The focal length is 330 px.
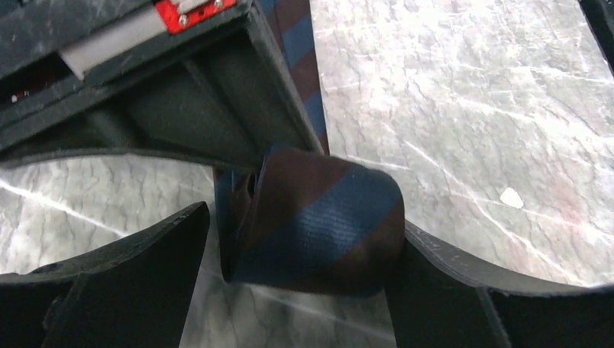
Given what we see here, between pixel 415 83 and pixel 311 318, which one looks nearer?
pixel 311 318

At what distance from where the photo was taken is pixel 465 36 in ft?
0.636

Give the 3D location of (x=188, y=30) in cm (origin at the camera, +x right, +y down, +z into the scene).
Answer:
(-3.1, -3.7, 8.4)

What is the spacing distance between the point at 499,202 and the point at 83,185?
208 millimetres

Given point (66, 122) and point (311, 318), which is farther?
point (311, 318)

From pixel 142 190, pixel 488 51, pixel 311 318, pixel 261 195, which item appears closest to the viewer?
pixel 261 195

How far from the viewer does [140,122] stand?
11.6 centimetres

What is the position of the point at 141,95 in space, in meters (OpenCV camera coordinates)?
(-0.056, -0.027, 0.110)

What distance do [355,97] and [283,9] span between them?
0.080 m

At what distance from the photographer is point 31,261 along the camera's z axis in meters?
0.153

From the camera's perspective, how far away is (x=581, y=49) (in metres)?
0.187

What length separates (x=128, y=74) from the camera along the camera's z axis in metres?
0.094

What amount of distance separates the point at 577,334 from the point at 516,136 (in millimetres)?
150

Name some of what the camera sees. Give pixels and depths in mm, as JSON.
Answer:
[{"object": "roll", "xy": [317, 226], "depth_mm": 100}]

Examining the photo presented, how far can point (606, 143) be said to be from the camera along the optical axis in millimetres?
165

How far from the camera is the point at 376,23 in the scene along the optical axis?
0.200 m

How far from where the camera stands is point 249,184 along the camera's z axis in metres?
0.128

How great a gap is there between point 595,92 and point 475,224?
0.106m
